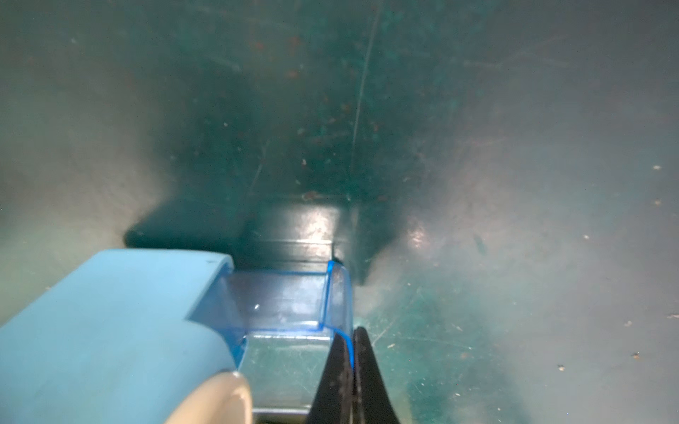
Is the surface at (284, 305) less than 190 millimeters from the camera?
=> Yes
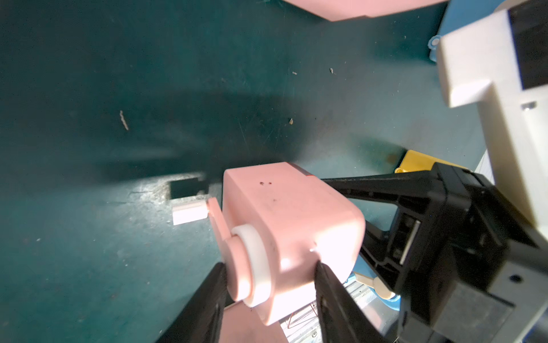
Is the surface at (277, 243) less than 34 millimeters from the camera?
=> No
